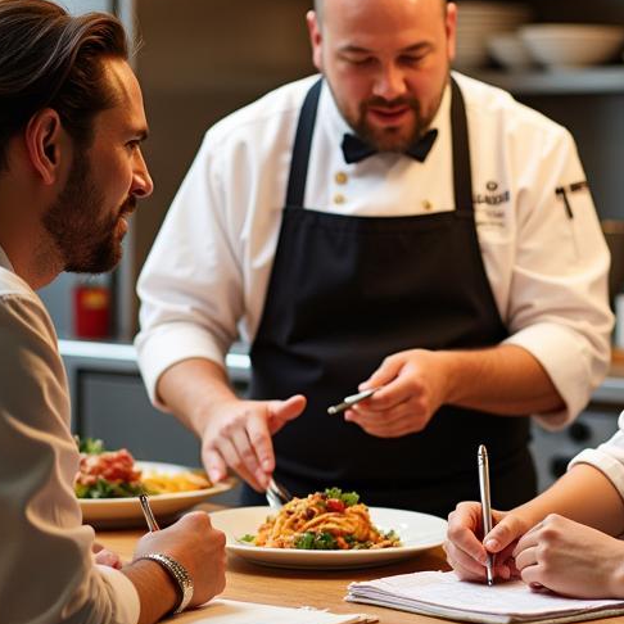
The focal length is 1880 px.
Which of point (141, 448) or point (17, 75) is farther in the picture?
point (141, 448)

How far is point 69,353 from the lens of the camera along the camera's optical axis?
4.92m

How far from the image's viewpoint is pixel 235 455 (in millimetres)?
2795

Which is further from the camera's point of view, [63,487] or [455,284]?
[455,284]

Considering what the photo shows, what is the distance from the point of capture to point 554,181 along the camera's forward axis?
340cm

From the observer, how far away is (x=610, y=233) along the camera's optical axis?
484 centimetres

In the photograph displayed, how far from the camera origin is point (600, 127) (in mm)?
5109

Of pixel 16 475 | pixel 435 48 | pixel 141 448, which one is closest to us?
pixel 16 475

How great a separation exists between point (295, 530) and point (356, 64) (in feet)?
3.49

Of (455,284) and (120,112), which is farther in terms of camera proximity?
(455,284)

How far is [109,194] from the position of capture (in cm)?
219

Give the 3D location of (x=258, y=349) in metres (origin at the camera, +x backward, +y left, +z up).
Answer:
(-3.42, 0.10, -0.07)

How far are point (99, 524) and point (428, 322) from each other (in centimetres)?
83

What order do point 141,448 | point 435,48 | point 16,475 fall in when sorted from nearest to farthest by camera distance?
point 16,475, point 435,48, point 141,448

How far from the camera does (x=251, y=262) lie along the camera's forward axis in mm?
3374

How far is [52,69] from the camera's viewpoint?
83.1 inches

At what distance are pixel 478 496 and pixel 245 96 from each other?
2025 mm

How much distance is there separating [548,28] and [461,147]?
1.52 m

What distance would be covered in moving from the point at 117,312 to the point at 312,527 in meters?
2.68

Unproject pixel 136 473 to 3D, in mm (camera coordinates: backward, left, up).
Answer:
(-2840, 260, -240)

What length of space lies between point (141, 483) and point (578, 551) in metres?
0.87

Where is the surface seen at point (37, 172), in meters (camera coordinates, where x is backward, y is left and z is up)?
(-2.13, 0.31, 0.16)

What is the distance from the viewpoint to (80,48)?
2.13 metres
